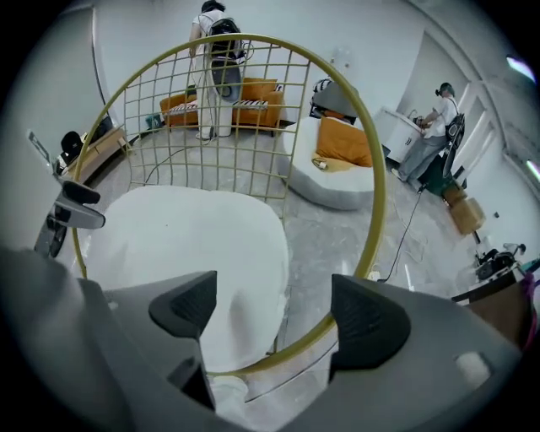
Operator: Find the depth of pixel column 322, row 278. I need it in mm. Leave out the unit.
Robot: 605
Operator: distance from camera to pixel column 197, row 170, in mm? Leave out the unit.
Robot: 984
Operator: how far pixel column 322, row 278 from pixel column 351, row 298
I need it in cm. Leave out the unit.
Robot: 65.4
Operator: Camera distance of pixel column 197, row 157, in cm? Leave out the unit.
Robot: 110.3
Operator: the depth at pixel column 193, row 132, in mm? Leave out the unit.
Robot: 1470
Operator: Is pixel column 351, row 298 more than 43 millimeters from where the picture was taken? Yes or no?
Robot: yes
